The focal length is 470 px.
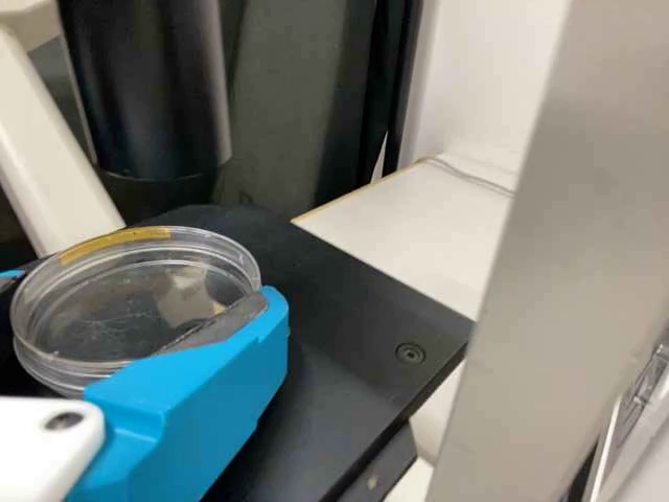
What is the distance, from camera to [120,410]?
0.224ft

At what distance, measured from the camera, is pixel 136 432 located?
0.224ft

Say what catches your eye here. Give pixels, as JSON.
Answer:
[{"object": "narrow yellow strip", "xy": [114, 242]}, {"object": "clear round petri dish", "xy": [127, 310]}]
